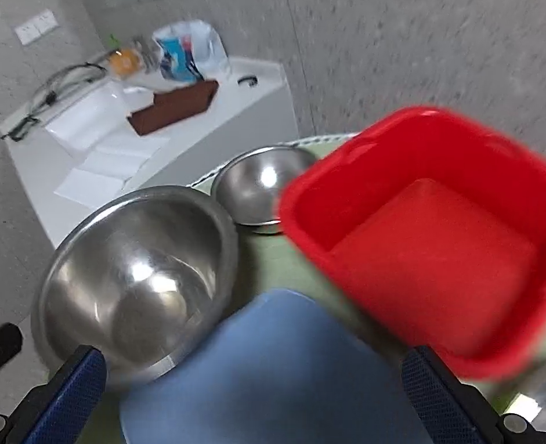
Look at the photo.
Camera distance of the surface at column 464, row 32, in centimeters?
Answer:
The camera is 40.8cm from the surface at column 464, row 32.
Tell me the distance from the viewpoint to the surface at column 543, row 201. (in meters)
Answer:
That's 0.252m.
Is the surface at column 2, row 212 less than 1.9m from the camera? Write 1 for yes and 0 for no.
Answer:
1
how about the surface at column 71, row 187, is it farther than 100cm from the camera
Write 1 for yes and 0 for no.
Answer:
0
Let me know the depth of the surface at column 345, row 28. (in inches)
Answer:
Looks like 22.0in.
